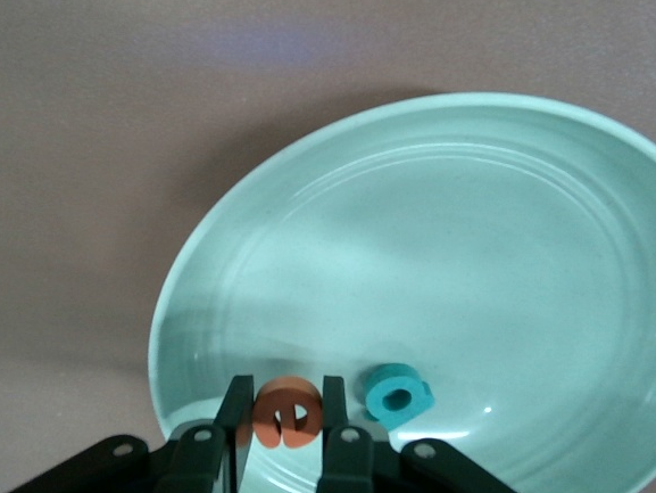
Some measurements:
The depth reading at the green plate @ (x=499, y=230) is 6.1 inches.
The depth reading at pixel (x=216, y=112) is 5.5 inches.
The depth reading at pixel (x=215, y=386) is 6.7 inches.
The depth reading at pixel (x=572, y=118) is 4.6 inches.
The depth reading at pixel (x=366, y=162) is 5.4 inches.
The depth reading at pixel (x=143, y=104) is 5.4 inches.
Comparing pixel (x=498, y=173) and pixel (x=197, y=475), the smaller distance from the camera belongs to pixel (x=197, y=475).
